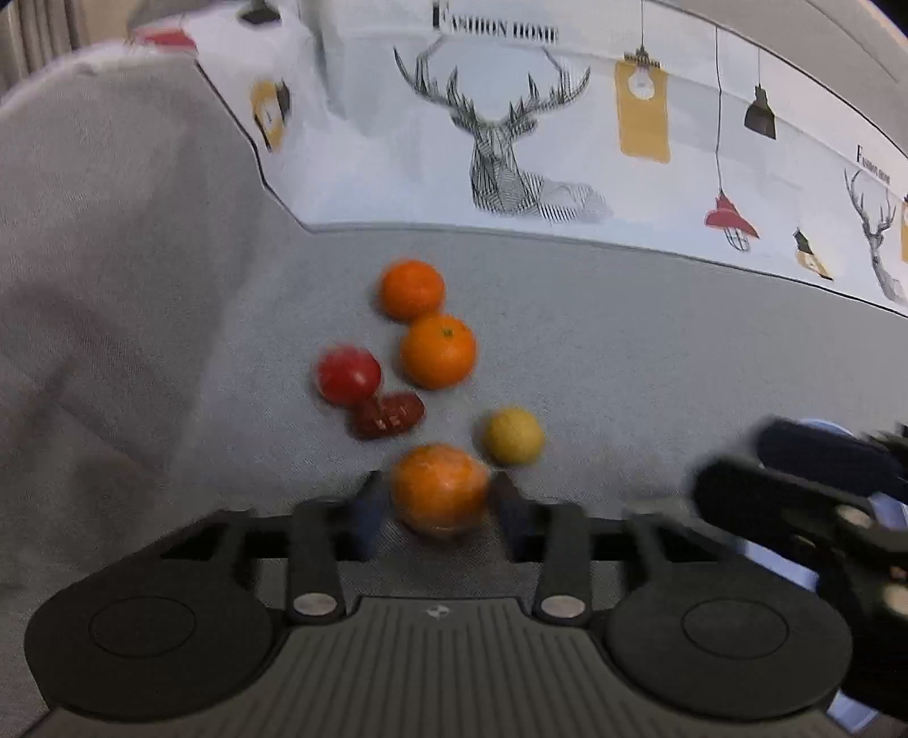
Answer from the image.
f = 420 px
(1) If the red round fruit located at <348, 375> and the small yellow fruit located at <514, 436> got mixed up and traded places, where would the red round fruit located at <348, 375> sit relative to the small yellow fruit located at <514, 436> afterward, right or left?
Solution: right
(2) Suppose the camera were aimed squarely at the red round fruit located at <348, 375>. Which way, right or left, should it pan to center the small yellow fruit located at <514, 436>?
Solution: right
